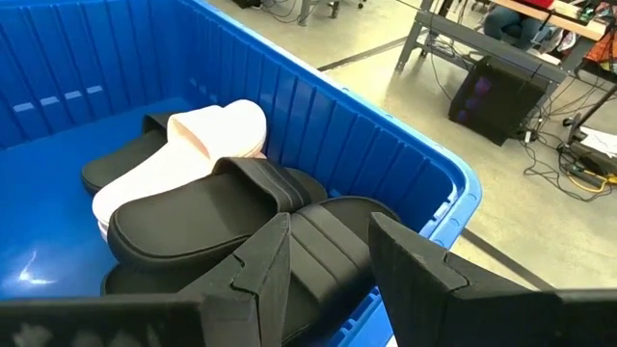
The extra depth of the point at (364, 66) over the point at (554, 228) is 1.021 meters.
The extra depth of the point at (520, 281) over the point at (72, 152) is 1.031 meters.
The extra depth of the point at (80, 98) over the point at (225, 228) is 0.185 meters.
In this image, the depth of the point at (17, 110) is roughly 0.452 meters.
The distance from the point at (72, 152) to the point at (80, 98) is 0.089 meters.
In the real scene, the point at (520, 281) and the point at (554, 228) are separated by 0.565 meters, point to point.
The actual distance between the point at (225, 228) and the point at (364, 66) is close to 2.807 meters.
